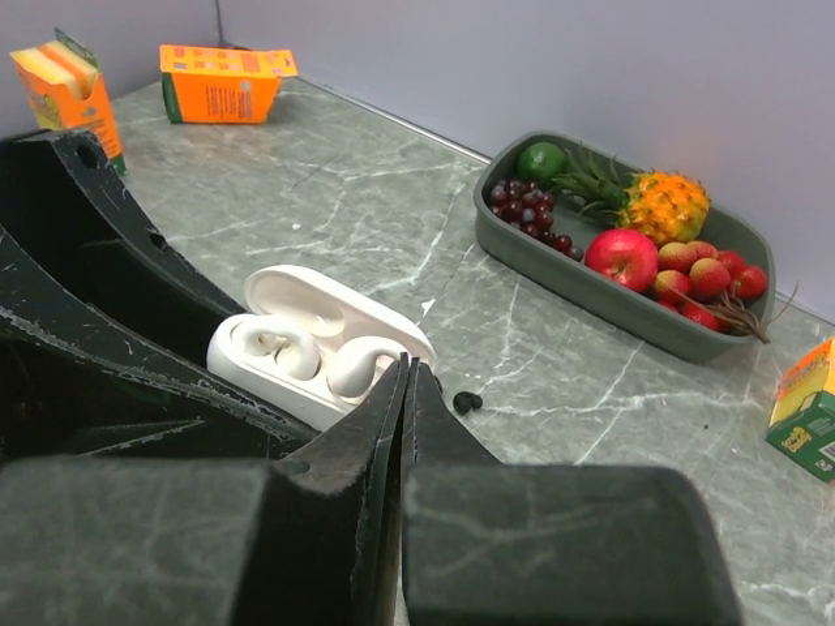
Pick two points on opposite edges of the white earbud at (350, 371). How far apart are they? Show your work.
True size ≈ 2.3 cm
Opposite edges: (331, 390), (386, 338)
Size in pixels = sqrt((386 - 331)^2 + (390 - 338)^2) = 76 px
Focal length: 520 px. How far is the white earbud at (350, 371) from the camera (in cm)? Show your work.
Distance from the camera = focal length * true size / size in pixels = 520 * 2.3 / 76 = 15.7 cm
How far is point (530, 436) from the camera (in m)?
0.46
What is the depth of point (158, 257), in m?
0.16
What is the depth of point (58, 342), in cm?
12.1
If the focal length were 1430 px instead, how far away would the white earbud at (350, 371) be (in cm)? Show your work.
Distance from the camera = focal length * true size / size in pixels = 1430 * 2.3 / 76 = 43.3 cm
